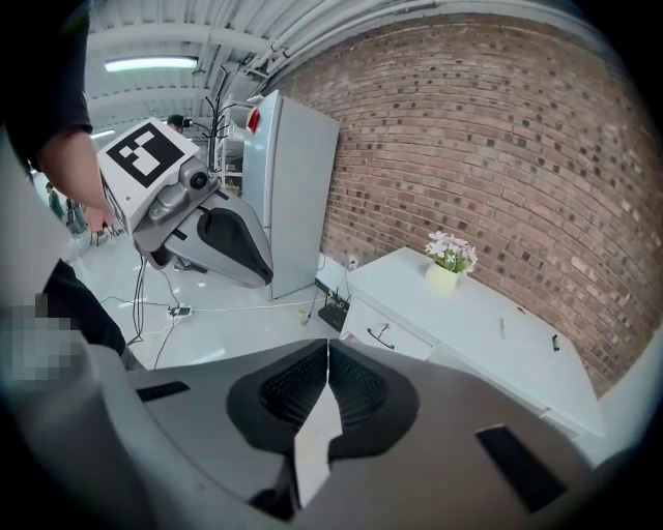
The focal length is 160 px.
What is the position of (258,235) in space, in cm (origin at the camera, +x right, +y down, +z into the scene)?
(-7.9, -3.0, 16.3)

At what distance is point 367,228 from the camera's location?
3.741 ft

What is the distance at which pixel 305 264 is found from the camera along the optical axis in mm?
1449

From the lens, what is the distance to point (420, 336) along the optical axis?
42.1cm

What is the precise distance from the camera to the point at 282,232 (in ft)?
3.66

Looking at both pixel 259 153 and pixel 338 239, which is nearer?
pixel 259 153

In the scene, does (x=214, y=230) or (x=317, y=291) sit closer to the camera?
(x=214, y=230)

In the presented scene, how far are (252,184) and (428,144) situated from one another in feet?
3.87

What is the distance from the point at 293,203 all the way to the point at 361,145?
0.66 metres

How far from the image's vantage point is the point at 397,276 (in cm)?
57.1

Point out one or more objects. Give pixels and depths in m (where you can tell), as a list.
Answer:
- brick wall (496, 155)
- flower pot (445, 274): 0.505 m

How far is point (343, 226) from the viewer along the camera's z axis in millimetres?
1301

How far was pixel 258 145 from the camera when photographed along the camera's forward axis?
2.721ft

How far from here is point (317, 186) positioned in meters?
1.14

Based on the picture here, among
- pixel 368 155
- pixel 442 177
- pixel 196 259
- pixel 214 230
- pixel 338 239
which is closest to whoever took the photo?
pixel 196 259

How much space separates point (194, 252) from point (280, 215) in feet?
3.28

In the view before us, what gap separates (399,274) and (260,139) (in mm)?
1123

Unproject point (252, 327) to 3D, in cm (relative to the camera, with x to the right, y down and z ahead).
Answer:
(-58.5, 48.7, 106.4)
